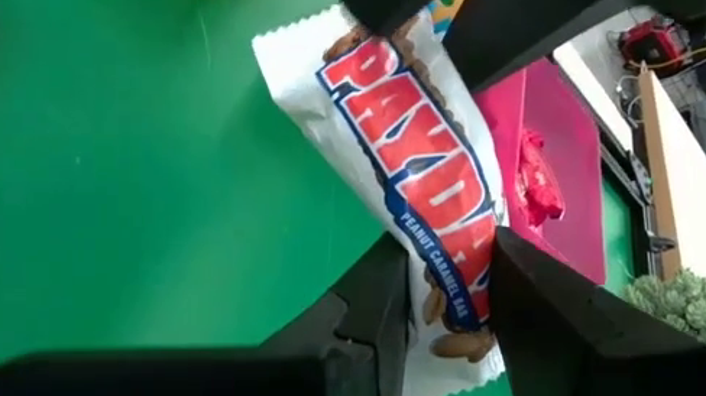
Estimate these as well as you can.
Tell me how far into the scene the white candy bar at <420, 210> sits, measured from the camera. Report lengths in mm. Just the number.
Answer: 92
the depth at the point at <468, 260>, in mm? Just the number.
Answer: 93
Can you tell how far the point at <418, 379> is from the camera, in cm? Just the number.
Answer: 10.7
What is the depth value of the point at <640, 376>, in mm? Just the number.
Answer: 47
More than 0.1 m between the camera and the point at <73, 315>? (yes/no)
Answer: Yes.
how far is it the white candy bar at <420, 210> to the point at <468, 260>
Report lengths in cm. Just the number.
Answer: 1.4
